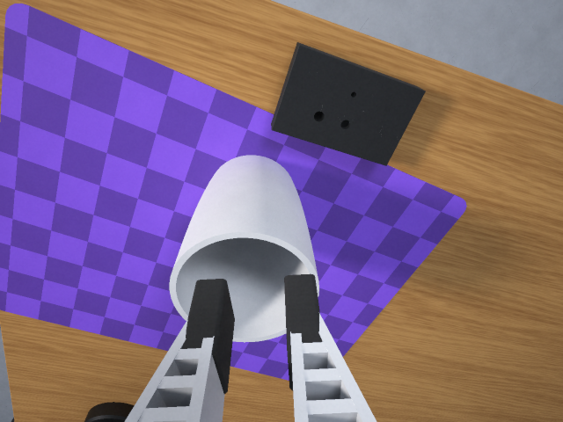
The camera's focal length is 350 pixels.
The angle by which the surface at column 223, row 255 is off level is 87°.
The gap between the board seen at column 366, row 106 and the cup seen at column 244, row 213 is 1 inch.
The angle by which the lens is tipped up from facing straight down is 31°.
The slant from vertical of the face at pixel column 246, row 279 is 2°.
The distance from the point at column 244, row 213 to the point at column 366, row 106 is 5 inches.
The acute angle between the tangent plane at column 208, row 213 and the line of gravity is 1°.
